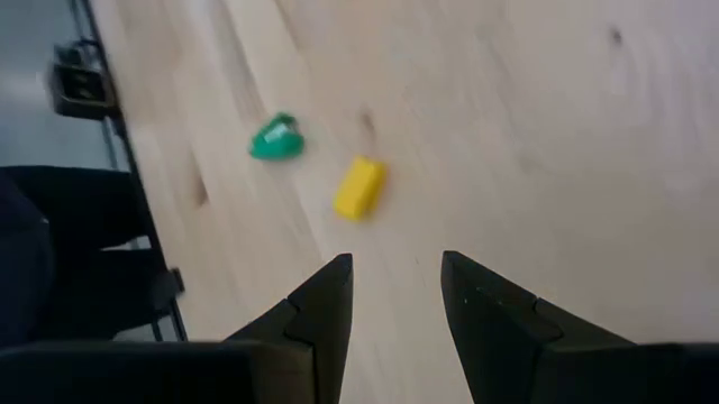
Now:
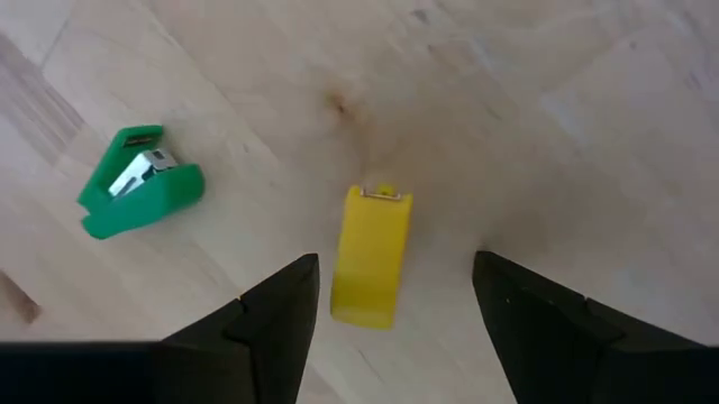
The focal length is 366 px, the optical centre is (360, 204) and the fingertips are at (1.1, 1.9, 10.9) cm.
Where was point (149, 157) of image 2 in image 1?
[285, 127]
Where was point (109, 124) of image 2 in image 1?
[274, 111]
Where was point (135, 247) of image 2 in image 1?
[262, 172]
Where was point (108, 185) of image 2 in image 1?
[264, 135]
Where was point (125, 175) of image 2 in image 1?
[273, 132]
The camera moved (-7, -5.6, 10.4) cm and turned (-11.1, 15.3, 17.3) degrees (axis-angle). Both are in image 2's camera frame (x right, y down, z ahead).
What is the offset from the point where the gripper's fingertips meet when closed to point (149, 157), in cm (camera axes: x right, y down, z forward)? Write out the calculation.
In image 1: (285, 127)
Lens distortion: small
With the camera's turn undone = (285, 127) rotated by (11.1, -15.3, -17.3) degrees = (132, 84)
Shift in y = 84 - 157 = -73 px
Pixels from centre = 84 - 204 = -120 px
Depth = (focal length · move down - pixels from centre · move ahead) / shift = (366 · (-5.6) - (-120) · 10.4) / (-73) = (-2049.6 - (-1248)) / (-73) = -801.6 / (-73) = 11.0 cm
Right of the camera = (x - centre x) · depth / focal length = (149 - 360) · 11.0 / 366 = -6.3 cm
Down from the camera = (y - centre y) · depth / focal length = (157 - 204) · 11.0 / 366 = -1.4 cm
From the fingertips = (right, down, depth) - fingertips = (-6.3, -1.4, 11.0) - (1.1, 1.9, 10.9) = (-7.4, -3.3, 0.1) cm
Is that point where the fingertips would close? no
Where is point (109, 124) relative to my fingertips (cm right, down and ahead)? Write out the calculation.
In image 1: (274, 111)
Lens distortion: small
With the camera's turn undone = (274, 111) rotated by (11.1, -15.3, -17.3) degrees = (110, 68)
Shift in y = 68 - 124 = -56 px
Pixels from centre = 68 - 204 = -136 px
Depth = (focal length · move down - pixels from centre · move ahead) / shift = (366 · (-5.6) - (-136) · 10.4) / (-56) = (-2049.6 - (-1414.4)) / (-56) = -635.2 / (-56) = 11.3 cm
Right of the camera = (x - centre x) · depth / focal length = (109 - 360) · 11.3 / 366 = -7.7 cm
Down from the camera = (y - centre y) · depth / focal length = (124 - 204) · 11.3 / 366 = -2.5 cm
From the fingertips = (right, down, depth) - fingertips = (-7.7, -2.5, 11.3) - (1.1, 1.9, 10.9) = (-8.8, -4.4, 0.4) cm
Is that point where the fingertips would close? no
